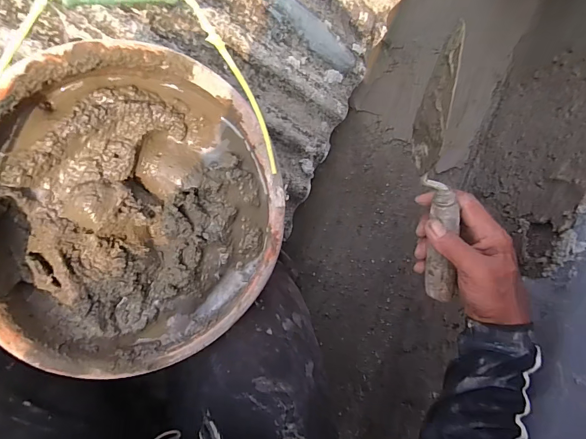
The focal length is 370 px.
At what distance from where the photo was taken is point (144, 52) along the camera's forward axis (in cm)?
30.0

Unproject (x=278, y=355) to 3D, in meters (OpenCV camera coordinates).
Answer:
(-0.016, 0.151, 0.414)

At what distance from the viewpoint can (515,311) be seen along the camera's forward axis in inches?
14.16

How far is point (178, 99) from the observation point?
346 mm

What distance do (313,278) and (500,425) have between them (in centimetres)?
39.9

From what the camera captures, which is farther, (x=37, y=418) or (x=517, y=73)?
(x=517, y=73)

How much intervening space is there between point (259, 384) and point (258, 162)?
23.3 cm

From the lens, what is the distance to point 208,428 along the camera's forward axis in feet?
1.046

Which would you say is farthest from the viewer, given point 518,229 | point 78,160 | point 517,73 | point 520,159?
point 517,73

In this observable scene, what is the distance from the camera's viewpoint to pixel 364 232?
0.723 m

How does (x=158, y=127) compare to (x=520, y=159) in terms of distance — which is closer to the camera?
(x=158, y=127)

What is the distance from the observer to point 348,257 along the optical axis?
0.723 metres

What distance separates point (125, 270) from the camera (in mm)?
339

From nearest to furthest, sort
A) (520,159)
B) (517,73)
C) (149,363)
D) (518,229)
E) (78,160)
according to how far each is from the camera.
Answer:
(78,160) → (149,363) → (518,229) → (520,159) → (517,73)

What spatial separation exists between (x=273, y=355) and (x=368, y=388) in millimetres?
372

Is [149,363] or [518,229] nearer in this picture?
[149,363]

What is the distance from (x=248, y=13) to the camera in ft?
1.741

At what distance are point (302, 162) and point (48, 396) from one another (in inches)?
17.67

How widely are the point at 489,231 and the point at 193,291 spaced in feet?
1.004

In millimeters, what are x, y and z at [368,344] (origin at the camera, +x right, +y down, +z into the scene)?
(145, 241, 715)

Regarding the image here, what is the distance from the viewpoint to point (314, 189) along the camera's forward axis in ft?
2.326

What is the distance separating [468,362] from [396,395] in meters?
0.291

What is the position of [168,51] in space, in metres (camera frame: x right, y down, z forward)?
(-0.105, -0.141, 0.310)
